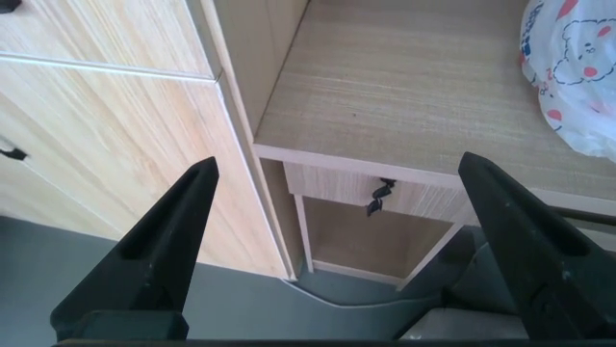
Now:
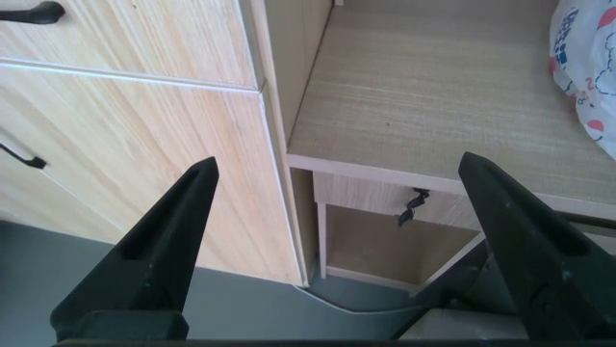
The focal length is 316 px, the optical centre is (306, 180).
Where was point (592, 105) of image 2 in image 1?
[551, 95]
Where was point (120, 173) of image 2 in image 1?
[98, 164]
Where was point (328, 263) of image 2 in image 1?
[314, 257]
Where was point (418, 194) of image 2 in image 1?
[384, 184]
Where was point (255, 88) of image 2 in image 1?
[211, 77]
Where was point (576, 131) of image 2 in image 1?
[538, 122]
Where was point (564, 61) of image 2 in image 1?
[528, 52]
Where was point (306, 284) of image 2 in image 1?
[293, 278]
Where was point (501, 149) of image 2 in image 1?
[465, 139]
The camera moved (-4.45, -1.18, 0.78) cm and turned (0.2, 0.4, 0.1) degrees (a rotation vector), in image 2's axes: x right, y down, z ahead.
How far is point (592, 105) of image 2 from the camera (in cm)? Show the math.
Same point in image 1: (551, 95)
Lens distortion: small
With the camera's turn undone = (551, 95) rotated by (-0.2, -0.4, -0.1) degrees = (547, 96)
Disparity in x = 547 - 592 = -45 px
Pixels from centre = 547 - 306 = 241 px
Depth = (focal length * move right - pixels from centre * move ahead) / disparity = (316 * (-4.45) - 241 * 0.78) / (-45) = (-1406.2 - 187.98) / (-45) = -1594.18 / (-45) = 35.4 cm
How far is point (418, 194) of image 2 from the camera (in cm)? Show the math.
Same point in image 1: (384, 184)
Lens distortion: small
With the camera's turn undone = (384, 184) rotated by (-0.2, -0.4, -0.1) degrees = (382, 185)
Disparity in x = 382 - 418 = -36 px
Pixels from centre = 382 - 306 = 76 px
Depth = (focal length * move right - pixels from centre * move ahead) / disparity = (316 * (-4.45) - 76 * 0.78) / (-36) = (-1406.2 - 59.28) / (-36) = -1465.48 / (-36) = 40.7 cm
